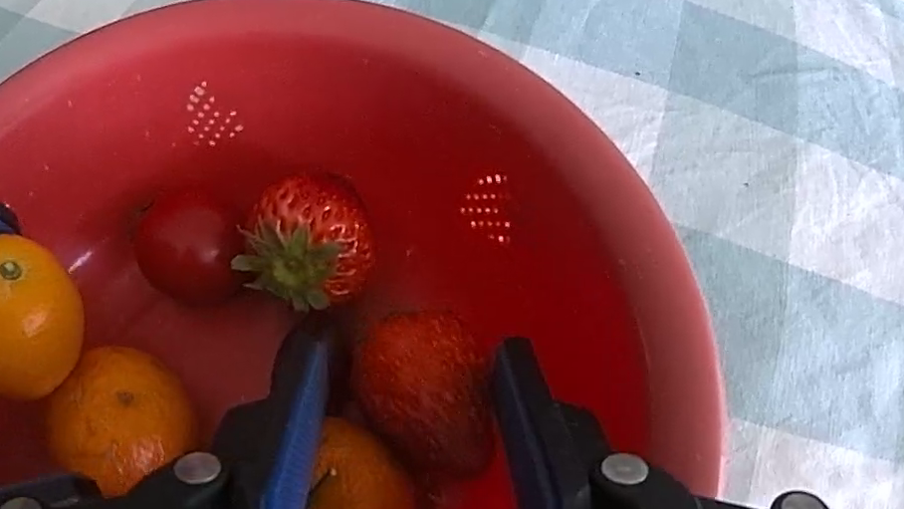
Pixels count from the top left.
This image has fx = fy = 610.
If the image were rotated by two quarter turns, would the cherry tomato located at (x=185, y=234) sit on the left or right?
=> Right
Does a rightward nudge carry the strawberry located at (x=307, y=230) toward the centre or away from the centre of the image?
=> Toward the centre
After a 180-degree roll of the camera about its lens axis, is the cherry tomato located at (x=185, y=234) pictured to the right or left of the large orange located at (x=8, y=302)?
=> Left
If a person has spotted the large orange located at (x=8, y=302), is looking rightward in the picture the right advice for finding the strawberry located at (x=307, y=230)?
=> Yes
